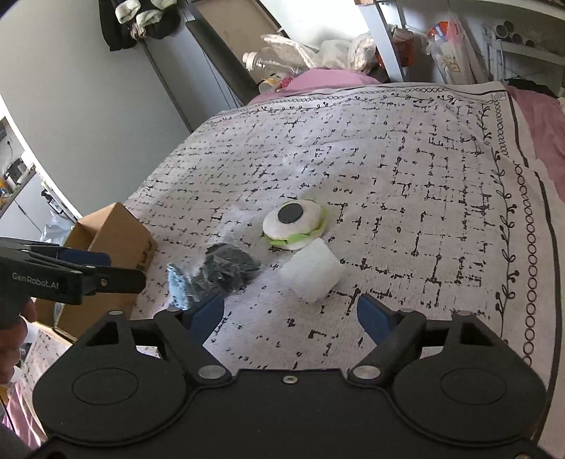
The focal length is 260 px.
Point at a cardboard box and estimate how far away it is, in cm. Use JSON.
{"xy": [112, 231], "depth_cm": 29.5}
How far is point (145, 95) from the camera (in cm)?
131.6
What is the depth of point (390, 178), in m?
0.274
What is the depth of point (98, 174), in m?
1.183
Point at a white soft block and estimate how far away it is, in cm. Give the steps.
Position in the image: (313, 270)
Opposite edges: (294, 291), (332, 253)
Apparent size = √((332 − 294)² + (291 − 253)²) = 54 px
Physical size ≈ 4.2 cm
Distance = focal length × physical size ÷ apparent size = 260 × 4.2 ÷ 54 = 20.2 cm
